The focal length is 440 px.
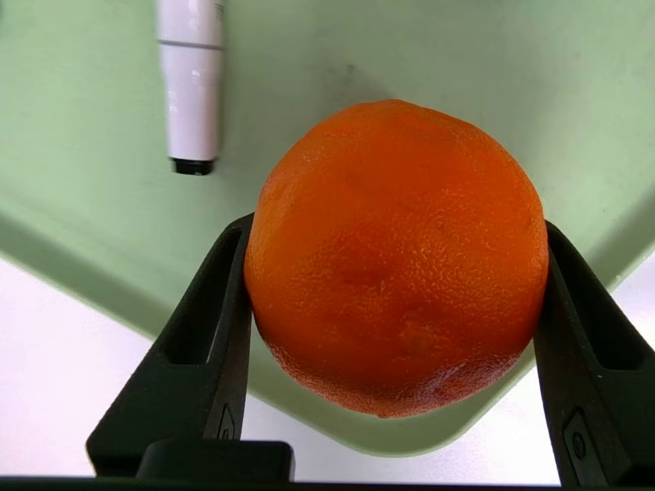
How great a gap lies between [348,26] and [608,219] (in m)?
0.105

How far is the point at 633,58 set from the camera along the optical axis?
0.126m

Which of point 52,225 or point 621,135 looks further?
point 52,225

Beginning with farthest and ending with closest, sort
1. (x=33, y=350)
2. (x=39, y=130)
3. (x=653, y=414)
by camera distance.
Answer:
(x=33, y=350)
(x=39, y=130)
(x=653, y=414)

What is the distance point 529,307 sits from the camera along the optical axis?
8.6 cm

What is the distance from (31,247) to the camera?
161 mm

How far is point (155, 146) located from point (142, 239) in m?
0.034

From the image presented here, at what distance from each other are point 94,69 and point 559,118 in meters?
0.145

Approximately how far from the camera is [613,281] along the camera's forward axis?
14.1cm

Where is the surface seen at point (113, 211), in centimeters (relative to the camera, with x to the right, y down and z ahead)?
(-7.5, -1.2, 15.8)

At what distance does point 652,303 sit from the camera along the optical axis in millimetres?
155

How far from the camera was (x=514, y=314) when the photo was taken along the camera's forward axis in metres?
0.084

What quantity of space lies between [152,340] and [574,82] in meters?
0.165

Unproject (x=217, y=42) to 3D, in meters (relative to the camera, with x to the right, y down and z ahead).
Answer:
(-0.031, -0.058, 0.128)

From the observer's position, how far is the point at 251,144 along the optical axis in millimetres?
145

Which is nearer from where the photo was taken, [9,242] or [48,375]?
[9,242]

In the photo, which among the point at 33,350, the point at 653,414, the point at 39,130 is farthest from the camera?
the point at 33,350

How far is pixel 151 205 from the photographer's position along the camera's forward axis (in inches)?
6.12

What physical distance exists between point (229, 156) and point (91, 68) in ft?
0.162

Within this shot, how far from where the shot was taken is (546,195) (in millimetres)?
143

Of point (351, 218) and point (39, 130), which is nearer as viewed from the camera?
point (351, 218)

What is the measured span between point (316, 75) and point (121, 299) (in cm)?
10.6

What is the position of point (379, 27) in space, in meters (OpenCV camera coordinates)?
(0.015, -0.064, 0.129)
